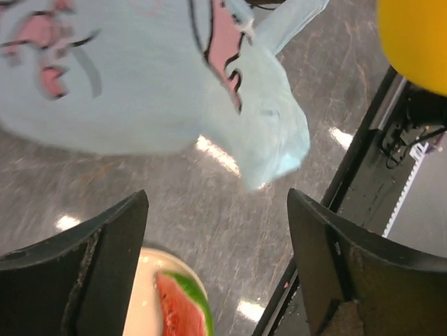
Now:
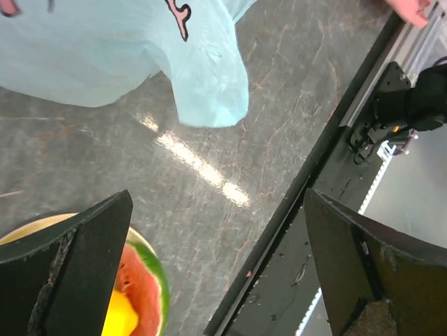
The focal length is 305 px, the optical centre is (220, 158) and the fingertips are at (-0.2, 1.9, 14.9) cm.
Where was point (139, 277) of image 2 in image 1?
[182, 306]
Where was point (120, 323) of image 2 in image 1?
out of view
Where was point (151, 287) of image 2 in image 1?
[195, 315]
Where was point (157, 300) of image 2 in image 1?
[202, 327]
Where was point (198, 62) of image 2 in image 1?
[256, 129]
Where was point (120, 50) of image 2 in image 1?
[173, 134]
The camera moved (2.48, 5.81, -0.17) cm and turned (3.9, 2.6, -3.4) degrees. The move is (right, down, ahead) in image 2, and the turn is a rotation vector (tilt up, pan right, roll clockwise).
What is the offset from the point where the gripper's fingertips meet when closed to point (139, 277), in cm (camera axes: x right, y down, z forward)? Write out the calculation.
Match in image 1: (182, 306)
Lens distortion: small
With the camera's turn undone = (182, 306) rotated by (-3.9, -2.6, 3.4) degrees = (156, 331)
Shift in y = 331 - 277 = 54 px
Pixels from centre = 331 - 158 = 173 px
Depth = (focal length * move down - pixels from centre * move ahead) / shift = (305 * 5.81 - 173 * (-0.17)) / 54 = (1772.05 - (-29.41)) / 54 = 1801.46 / 54 = 33.4 cm
Right of the camera = (x - centre x) * depth / focal length = (139 - 220) * 33.4 / 305 = -8.9 cm
Down from the camera = (y - centre y) * depth / focal length = (277 - 158) * 33.4 / 305 = 13.0 cm
From the fingertips = (right, down, depth) - fingertips = (-8.9, 13.0, 33.4) - (-0.2, 1.9, 14.9) = (-8.7, 11.1, 18.5) cm
Between the fingers? no
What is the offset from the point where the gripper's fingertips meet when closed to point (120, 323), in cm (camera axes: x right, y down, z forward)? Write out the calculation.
Match in image 1: out of view, so can't triangulate
Depth: about 30.1 cm
Right of the camera: about -10.0 cm
Down from the camera: about 16.4 cm
From the fingertips = (right, down, depth) - fingertips = (-10.0, 16.4, 30.1) - (-0.2, 1.9, 14.9) = (-9.8, 14.5, 15.2) cm
Between the fingers? no
